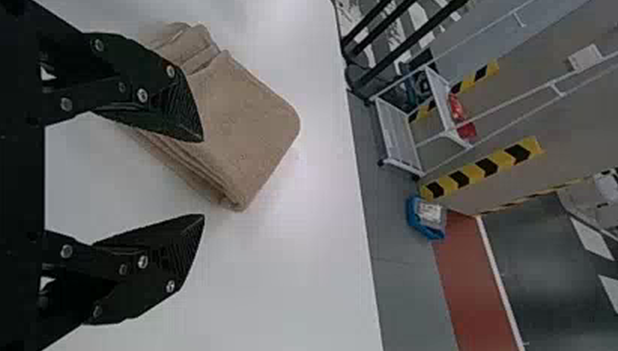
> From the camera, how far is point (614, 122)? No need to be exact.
164 centimeters.
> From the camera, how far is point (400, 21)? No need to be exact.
377 centimeters.
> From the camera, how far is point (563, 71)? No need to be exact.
180 centimeters.
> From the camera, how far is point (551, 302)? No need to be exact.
319 centimeters.
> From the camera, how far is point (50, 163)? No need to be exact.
29 centimeters.
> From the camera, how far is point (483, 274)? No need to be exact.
248 centimeters.
